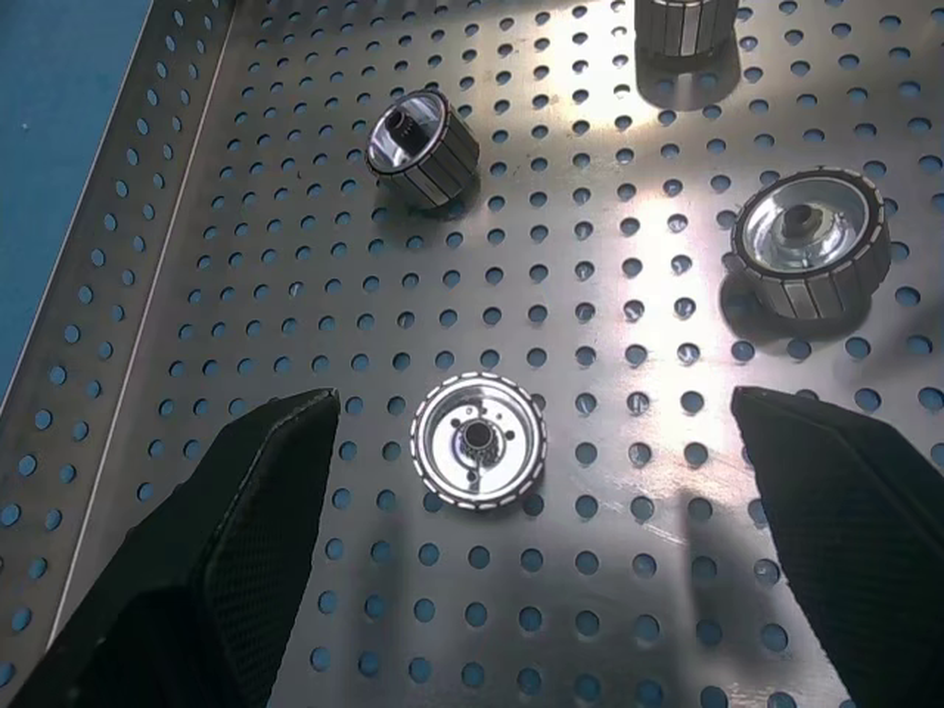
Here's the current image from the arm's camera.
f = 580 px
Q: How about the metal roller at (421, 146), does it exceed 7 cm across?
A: Nope
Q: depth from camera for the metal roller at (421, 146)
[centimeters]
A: It's 18.6 cm away.
